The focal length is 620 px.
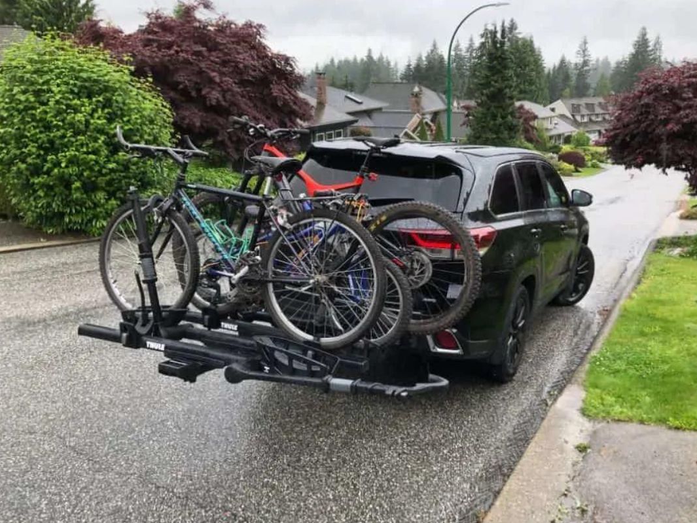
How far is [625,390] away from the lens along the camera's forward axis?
4620 mm

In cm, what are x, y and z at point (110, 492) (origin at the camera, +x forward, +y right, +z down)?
(330, -126, 123)

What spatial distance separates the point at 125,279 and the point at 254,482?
186 centimetres

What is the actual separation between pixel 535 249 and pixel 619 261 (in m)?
6.40

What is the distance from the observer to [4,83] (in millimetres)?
9827

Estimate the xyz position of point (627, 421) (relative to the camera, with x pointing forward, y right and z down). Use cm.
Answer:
(416, 189, 108)

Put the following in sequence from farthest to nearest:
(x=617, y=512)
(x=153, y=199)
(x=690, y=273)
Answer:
1. (x=690, y=273)
2. (x=153, y=199)
3. (x=617, y=512)

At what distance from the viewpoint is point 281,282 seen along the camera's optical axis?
3.64 m

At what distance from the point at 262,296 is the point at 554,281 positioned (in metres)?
3.06

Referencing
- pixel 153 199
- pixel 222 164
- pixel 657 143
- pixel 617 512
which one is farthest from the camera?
pixel 222 164

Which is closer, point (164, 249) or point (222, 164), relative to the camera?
point (164, 249)

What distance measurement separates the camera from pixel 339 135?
1510 inches

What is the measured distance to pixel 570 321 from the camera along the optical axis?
6669 mm

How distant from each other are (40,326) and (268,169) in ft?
11.4

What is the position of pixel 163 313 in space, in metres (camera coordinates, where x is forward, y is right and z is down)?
(3.95, -1.18, 0.33)

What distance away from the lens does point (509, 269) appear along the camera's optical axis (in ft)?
13.9

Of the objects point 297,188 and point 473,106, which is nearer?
point 297,188

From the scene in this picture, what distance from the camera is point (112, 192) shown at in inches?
408

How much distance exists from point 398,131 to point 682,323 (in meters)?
40.7

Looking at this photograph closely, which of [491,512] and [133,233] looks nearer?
[491,512]

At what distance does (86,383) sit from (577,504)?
3530 millimetres

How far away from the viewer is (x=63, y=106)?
31.6 ft

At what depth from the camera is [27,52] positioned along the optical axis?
33.1 feet
